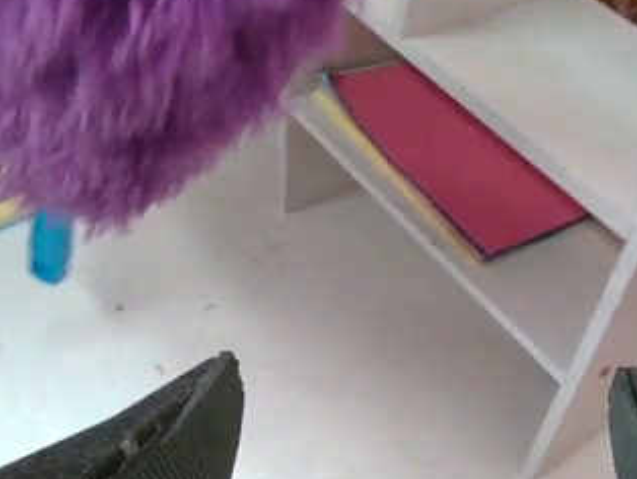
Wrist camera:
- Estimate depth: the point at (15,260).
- 68 cm
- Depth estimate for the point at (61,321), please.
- 64 cm
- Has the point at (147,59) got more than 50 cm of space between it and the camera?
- no
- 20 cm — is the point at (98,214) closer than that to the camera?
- no
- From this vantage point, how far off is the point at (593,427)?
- 54 cm
